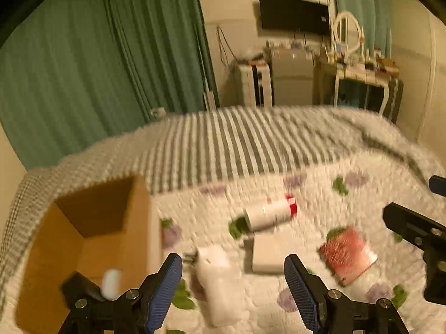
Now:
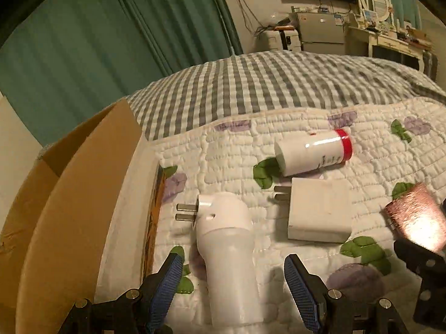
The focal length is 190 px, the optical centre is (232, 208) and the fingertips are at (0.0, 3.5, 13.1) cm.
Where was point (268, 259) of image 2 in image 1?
[241, 284]
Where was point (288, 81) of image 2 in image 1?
[255, 147]
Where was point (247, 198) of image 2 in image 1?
[225, 245]
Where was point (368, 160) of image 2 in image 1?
[311, 213]
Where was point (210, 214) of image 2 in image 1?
[205, 259]
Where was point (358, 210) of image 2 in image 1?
[300, 250]
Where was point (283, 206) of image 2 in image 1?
[248, 250]
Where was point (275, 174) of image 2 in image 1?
[243, 229]
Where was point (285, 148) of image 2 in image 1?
[250, 213]
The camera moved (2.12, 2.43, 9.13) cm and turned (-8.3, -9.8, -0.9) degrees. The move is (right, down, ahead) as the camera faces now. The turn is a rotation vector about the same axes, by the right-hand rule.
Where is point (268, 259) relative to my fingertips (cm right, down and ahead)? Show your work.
Match in image 1: (241, 284)
Lens distortion: small
Without the rotation = (241, 284) rotated by (8.3, 9.8, 0.9) degrees = (272, 255)
Parallax in x = 272 − 268 = 4 px, too small to triangulate
Depth ≈ 14.1 cm
Right of the camera ≈ 2.8 cm
Down from the camera ≈ 3.9 cm
From the fingertips = (right, down, depth) − fingertips = (2.8, 3.9, 14.1) − (0.0, 3.5, 13.1) = (2.8, 0.4, 1.0) cm
If I closed now, would that point be between the fingertips? maybe
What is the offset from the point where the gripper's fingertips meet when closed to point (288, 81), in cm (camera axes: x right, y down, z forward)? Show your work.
Match in image 1: (255, 147)
Lens distortion: too large to triangulate
Depth ≈ 22.6 cm
Right of the camera ≈ 8.5 cm
Down from the camera ≈ -18.9 cm
From the fingertips = (right, down, depth) − fingertips = (8.5, -18.9, 22.6) − (0.0, 3.5, 13.1) = (8.5, -22.4, 9.5) cm
If I closed now, would that point be between the fingertips? no
